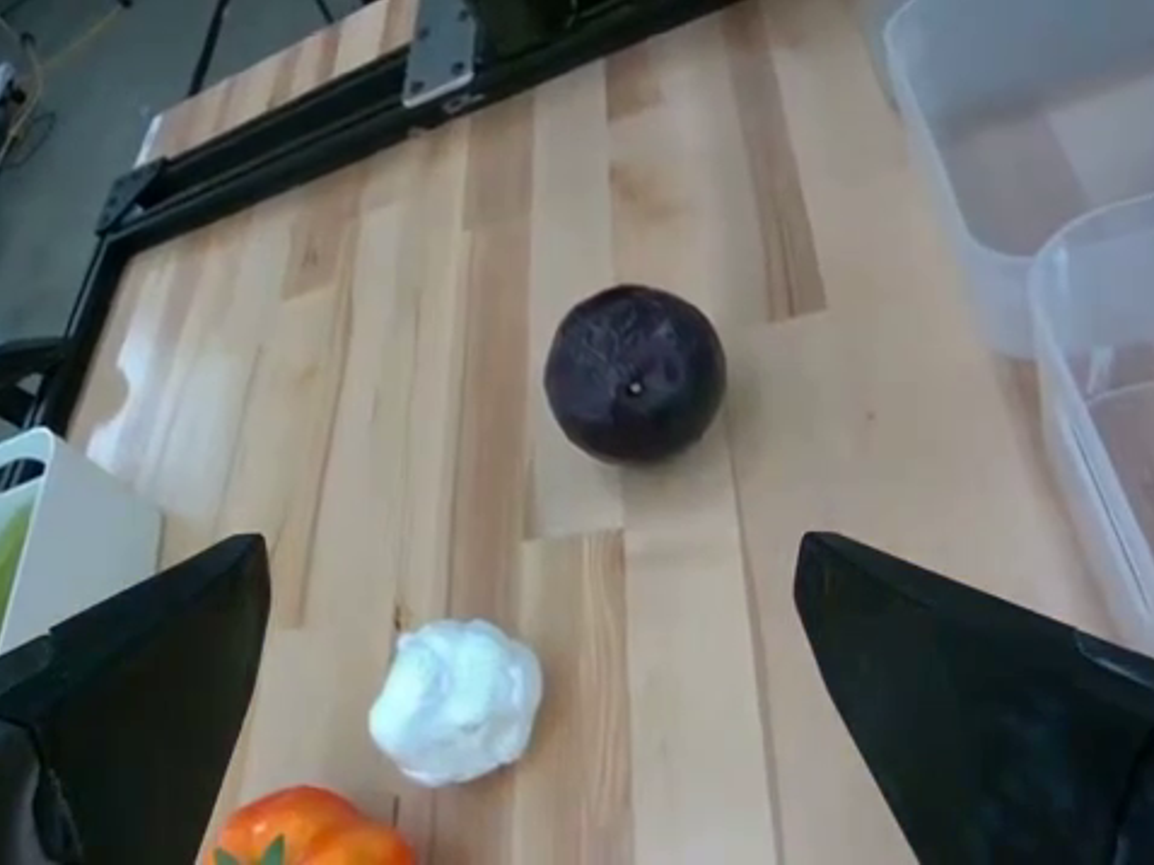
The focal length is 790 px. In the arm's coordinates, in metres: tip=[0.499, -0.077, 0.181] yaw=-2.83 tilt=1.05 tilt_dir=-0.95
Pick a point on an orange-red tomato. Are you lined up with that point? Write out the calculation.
Orange-red tomato: at (305, 827)
Going straight down, the gripper lands at: (766, 805)
Offset right in the image ≈ -0.137 m
Offset up in the image ≈ -0.003 m
Image right, in the arm's axes = (cos(yaw), sin(yaw)) = (cos(-2.83), sin(-2.83)) = (-0.952, -0.307)
Image up, in the arm's axes = (-sin(yaw), cos(yaw)) = (0.307, -0.952)
Move = offset right × image right + offset up × image up = -0.137 × (-0.952, -0.307) + (-0.003) × (0.307, -0.952) = (0.130, 0.045) m
Target = tip + move = (0.499, -0.077) + (0.130, 0.045) = (0.629, -0.032) m
Distance to move = √(0.130² + 0.045²) = 0.138 m
Lined up (within 0.02 m)? 0.138 ≥ 0.02, so no
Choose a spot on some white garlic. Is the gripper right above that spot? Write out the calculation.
White garlic: at (455, 704)
Going straight down, the gripper lands at: (766, 805)
Offset right in the image ≈ -0.086 m
Offset up in the image ≈ 0.032 m
Image right, in the arm's axes = (cos(yaw), sin(yaw)) = (cos(-2.83), sin(-2.83)) = (-0.952, -0.307)
Image up, in the arm's axes = (-sin(yaw), cos(yaw)) = (0.307, -0.952)
Move = offset right × image right + offset up × image up = -0.086 × (-0.952, -0.307) + 0.032 × (0.307, -0.952) = (0.092, -0.004) m
Target = tip + move = (0.499, -0.077) + (0.092, -0.004) = (0.591, -0.081) m
Distance to move = √(0.092² + (-0.004)²) = 0.092 m
Lined up (within 0.02 m)? 0.092 ≥ 0.02, so no
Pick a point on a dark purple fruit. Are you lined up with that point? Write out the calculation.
Dark purple fruit: at (633, 373)
Going straight down, the gripper lands at: (766, 805)
Offset right in the image ≈ -0.008 m
Offset up in the image ≈ 0.133 m
Image right, in the arm's axes = (cos(yaw), sin(yaw)) = (cos(-2.83), sin(-2.83)) = (-0.952, -0.307)
Image up, in the arm's axes = (-sin(yaw), cos(yaw)) = (0.307, -0.952)
Move = offset right × image right + offset up × image up = -0.008 × (-0.952, -0.307) + 0.133 × (0.307, -0.952) = (0.048, -0.124) m
Target = tip + move = (0.499, -0.077) + (0.048, -0.124) = (0.547, -0.201) m
Distance to move = √(0.048² + (-0.124)²) = 0.133 m
Lined up (within 0.02 m)? 0.133 ≥ 0.02, so no
